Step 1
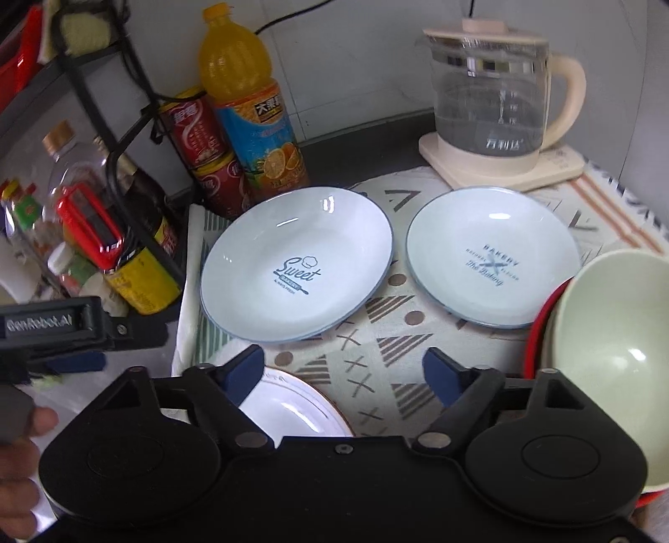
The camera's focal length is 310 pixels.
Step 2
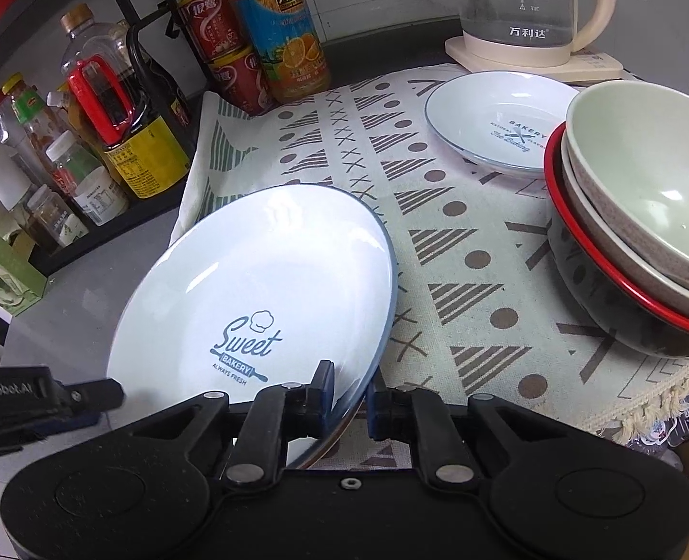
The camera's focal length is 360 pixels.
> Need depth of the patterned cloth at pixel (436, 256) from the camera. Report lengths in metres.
0.227
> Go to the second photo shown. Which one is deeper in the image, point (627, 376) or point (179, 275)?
point (179, 275)
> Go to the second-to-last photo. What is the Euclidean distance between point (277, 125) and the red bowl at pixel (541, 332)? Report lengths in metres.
0.319
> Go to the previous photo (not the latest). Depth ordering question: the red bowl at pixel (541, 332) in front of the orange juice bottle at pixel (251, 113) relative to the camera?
yes
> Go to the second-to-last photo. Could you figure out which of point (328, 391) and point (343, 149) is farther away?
point (343, 149)
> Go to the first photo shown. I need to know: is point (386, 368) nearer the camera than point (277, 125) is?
yes
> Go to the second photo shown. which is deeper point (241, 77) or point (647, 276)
point (241, 77)
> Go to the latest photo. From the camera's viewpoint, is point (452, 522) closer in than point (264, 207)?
yes
